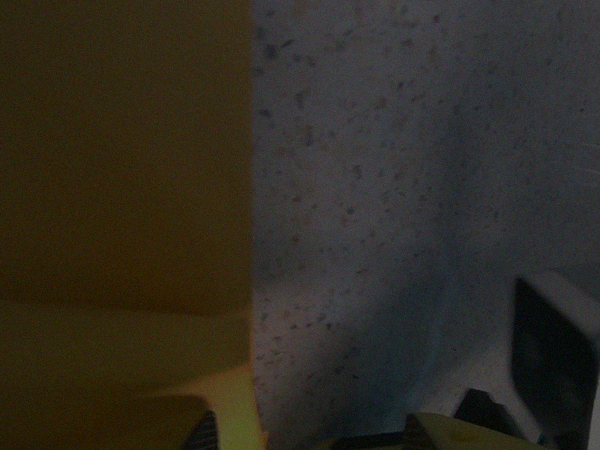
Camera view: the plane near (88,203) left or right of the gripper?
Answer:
left
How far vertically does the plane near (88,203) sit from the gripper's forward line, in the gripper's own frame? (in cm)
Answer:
5.1 centimeters up
